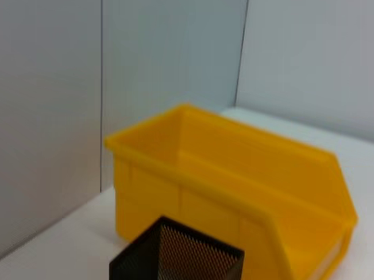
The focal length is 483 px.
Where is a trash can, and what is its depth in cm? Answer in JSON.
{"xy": [233, 176], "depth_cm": 55.5}
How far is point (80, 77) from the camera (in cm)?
53.3
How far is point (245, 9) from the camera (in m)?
0.868
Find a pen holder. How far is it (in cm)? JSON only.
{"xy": [173, 266], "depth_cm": 39.8}
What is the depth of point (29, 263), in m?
0.498
